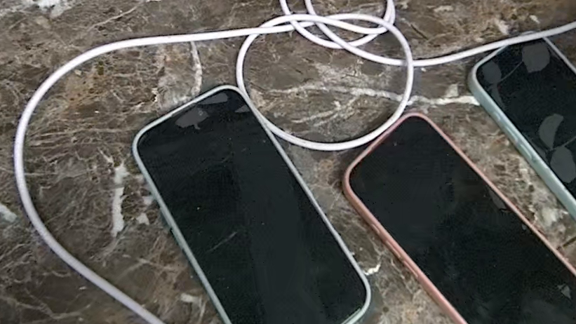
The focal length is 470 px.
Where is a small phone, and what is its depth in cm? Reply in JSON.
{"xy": [499, 279], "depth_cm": 26.9}
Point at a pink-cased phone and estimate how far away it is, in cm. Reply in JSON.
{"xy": [429, 288], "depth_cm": 26.5}
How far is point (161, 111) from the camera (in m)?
0.295
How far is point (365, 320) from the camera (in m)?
0.259
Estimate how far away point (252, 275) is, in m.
0.252
